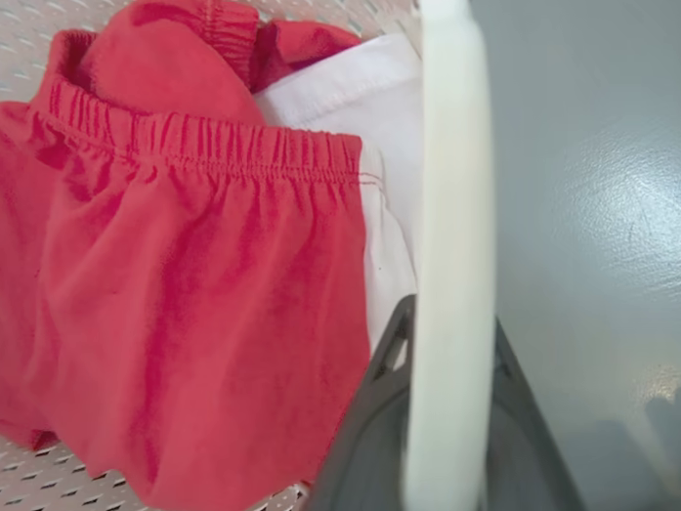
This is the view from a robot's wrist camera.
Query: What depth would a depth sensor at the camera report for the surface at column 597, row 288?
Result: 30.5 cm
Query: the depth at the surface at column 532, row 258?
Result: 32.2 cm
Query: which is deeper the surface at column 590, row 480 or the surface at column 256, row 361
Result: the surface at column 590, row 480
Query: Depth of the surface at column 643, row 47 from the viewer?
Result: 27.2 cm
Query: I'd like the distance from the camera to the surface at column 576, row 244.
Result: 30.8 cm
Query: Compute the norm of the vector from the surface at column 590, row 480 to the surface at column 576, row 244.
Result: 17.5 cm
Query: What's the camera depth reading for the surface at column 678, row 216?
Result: 27.8 cm
